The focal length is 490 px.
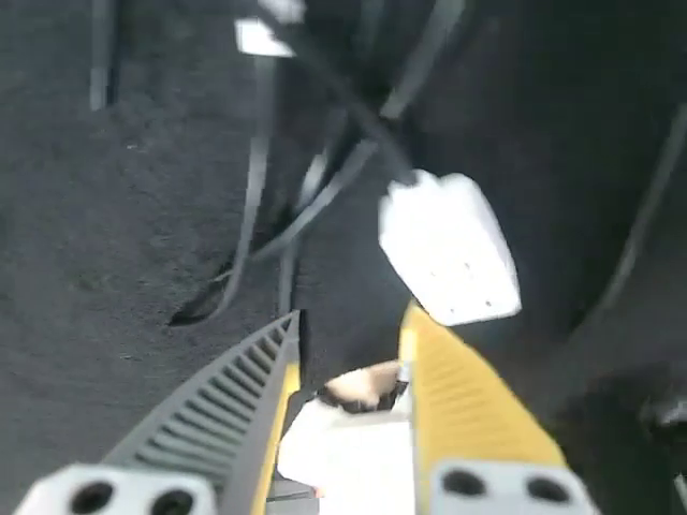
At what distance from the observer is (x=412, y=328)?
0.12m

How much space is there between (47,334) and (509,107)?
182 millimetres

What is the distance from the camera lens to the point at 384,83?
0.13 meters

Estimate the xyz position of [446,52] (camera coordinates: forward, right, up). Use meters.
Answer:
(0.121, 0.028, 0.049)

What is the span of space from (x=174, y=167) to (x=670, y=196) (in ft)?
0.51

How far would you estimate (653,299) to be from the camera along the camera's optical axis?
0.648 ft

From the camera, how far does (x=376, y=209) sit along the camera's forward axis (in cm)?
15.6

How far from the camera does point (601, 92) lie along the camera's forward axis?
5.17 inches

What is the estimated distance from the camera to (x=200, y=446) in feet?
0.27

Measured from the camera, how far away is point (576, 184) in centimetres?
15.3

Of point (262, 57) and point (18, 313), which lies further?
point (18, 313)

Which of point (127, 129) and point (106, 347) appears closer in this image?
point (127, 129)

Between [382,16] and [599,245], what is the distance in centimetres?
11.4

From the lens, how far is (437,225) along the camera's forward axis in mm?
140

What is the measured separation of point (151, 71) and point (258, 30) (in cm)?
2.9

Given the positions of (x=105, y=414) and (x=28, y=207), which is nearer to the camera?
(x=28, y=207)

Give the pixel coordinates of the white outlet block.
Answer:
[449,258]

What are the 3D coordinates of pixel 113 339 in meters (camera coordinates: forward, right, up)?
(0.195, -0.087, -0.035)
